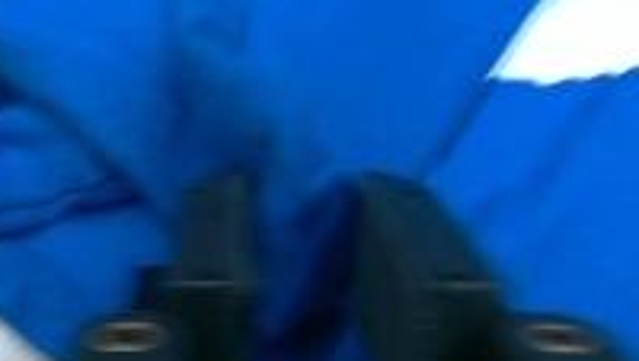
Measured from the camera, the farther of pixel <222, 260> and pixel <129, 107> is pixel <129, 107>.
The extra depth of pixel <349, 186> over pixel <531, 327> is 2.5cm.
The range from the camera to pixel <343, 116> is 12.3cm.
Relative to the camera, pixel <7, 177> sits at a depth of 11.1cm.
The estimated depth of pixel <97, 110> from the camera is 10.8cm.
